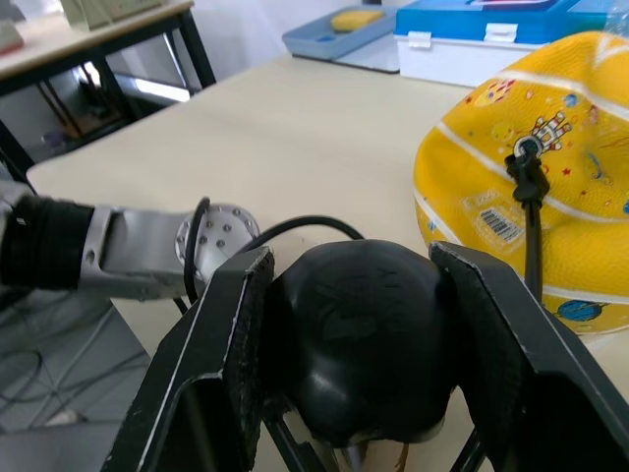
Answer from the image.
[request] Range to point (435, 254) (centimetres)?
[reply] Around 9.5 centimetres.
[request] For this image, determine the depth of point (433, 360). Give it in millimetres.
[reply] Around 71 millimetres.
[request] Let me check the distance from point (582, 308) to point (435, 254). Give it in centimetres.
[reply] Around 15.8 centimetres.
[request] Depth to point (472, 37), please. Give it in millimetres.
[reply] Around 498 millimetres.
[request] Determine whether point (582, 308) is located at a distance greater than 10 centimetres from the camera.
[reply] Yes.
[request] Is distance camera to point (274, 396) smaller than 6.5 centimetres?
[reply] No.
